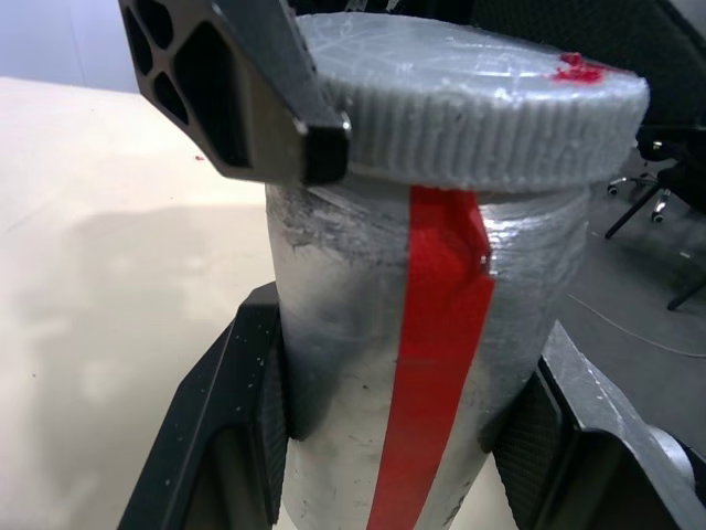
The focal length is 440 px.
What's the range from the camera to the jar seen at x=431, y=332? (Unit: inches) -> 2.2
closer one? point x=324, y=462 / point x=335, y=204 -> point x=335, y=204
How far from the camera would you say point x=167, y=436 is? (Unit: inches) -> 2.3
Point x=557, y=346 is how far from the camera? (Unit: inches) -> 2.7
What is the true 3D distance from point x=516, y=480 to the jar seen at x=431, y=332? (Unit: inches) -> 1.3
